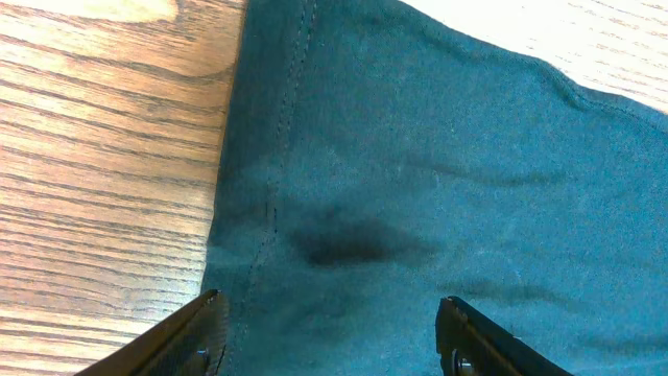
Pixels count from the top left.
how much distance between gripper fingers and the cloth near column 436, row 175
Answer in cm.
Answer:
6.9
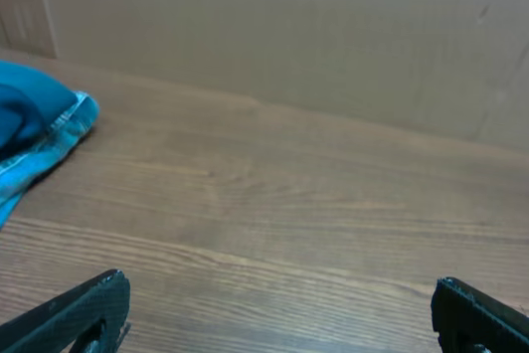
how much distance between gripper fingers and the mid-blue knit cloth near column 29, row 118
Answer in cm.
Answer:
32.7
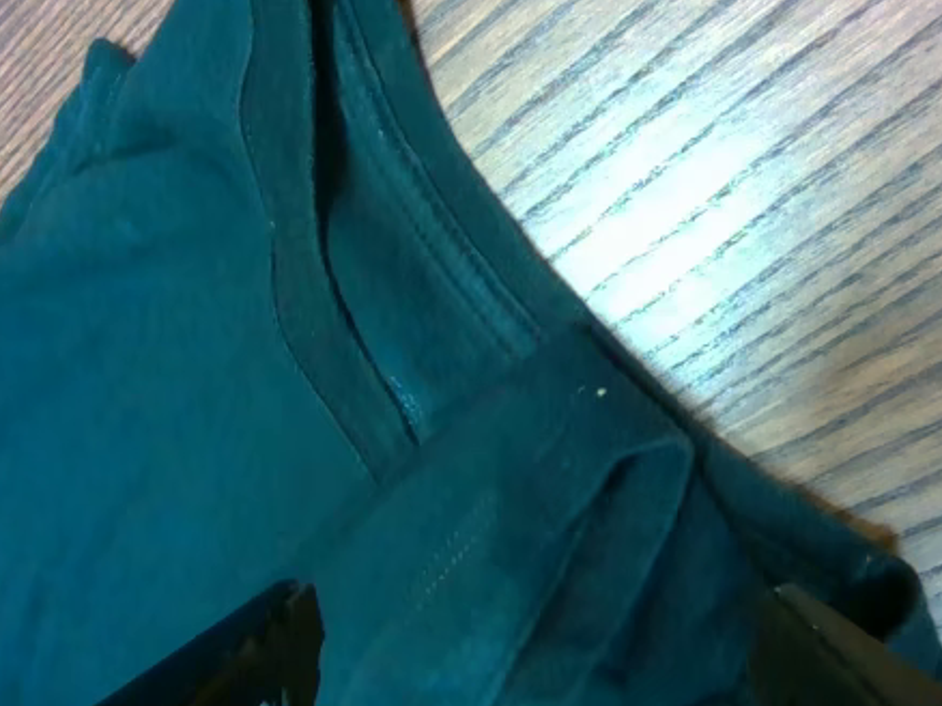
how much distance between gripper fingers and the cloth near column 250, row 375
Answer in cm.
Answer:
11.6
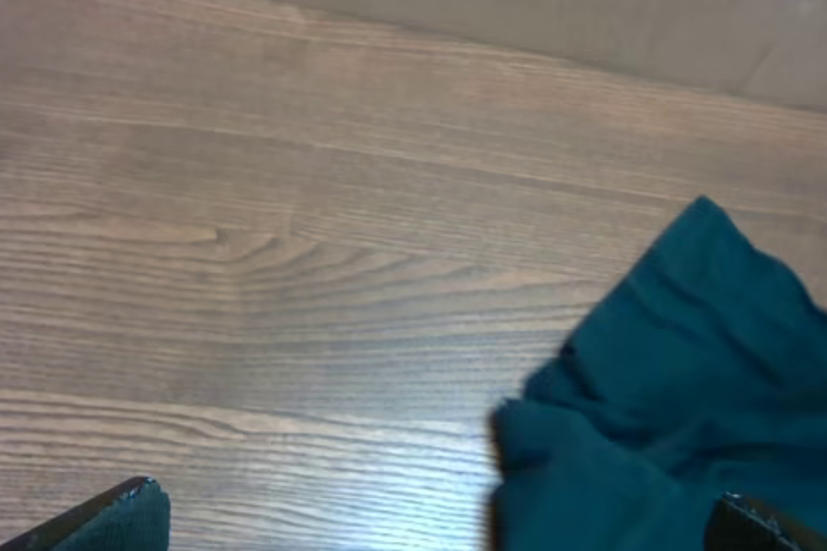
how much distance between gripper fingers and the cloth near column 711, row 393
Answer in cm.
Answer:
36.1
